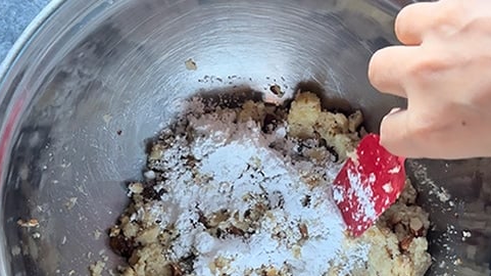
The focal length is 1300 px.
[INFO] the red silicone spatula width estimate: 4.0 centimetres
